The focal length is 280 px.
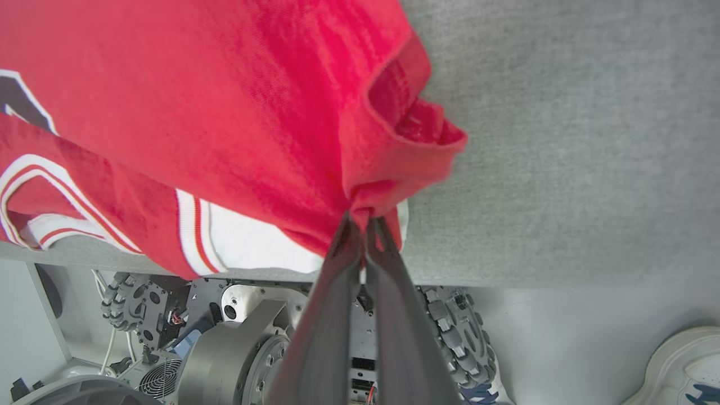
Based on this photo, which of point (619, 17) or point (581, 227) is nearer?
point (619, 17)

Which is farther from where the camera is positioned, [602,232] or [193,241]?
[193,241]

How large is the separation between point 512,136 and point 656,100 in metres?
0.05

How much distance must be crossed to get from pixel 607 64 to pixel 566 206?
0.05 metres

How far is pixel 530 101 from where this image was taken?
0.09m

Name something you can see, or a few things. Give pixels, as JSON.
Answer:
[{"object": "garment", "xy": [393, 163]}]

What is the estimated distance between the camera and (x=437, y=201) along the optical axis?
11.6 cm

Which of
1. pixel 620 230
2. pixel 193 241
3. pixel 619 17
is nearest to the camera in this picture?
pixel 619 17

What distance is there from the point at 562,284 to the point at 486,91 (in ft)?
0.30

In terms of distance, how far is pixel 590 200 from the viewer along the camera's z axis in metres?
0.10

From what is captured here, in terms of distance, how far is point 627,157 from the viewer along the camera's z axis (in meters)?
0.09

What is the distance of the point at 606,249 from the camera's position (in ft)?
0.36

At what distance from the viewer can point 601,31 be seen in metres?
0.08

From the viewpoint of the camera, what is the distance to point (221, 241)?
141mm

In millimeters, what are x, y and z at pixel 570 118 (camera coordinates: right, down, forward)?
(74, -29, 94)

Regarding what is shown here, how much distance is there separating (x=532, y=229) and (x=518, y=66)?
0.06 m

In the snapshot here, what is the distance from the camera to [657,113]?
8.7 cm

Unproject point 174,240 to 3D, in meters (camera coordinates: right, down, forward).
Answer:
(-0.097, 0.021, 0.142)
